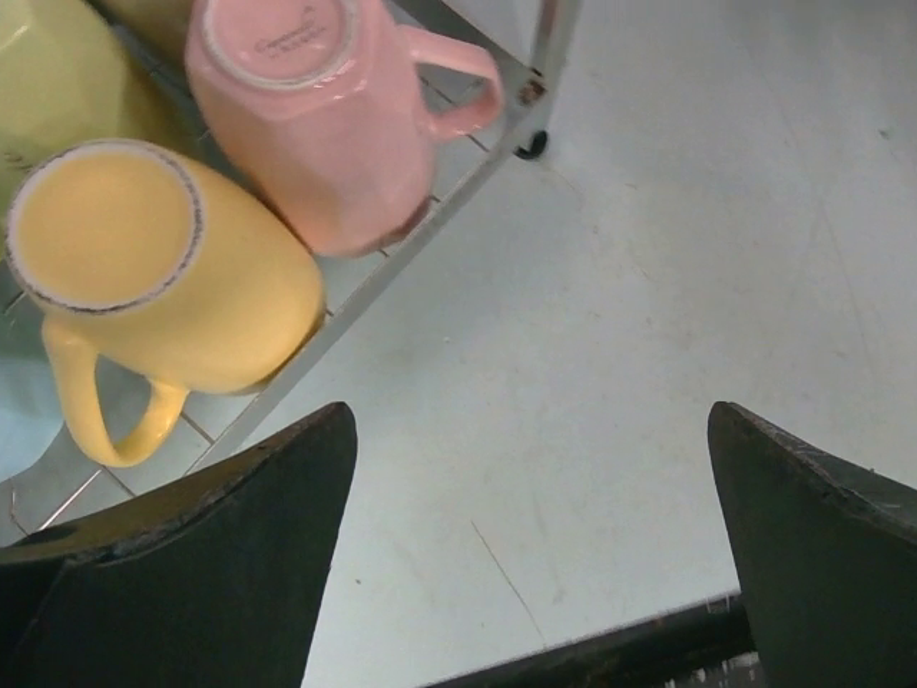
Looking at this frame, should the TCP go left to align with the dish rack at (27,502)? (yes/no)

yes

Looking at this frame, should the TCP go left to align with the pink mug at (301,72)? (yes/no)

yes

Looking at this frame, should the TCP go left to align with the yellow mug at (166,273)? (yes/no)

yes

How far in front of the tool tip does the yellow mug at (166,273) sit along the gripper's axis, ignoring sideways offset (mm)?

50

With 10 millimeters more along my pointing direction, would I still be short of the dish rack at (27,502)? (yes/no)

yes

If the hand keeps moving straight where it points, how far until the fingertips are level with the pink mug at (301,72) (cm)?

10

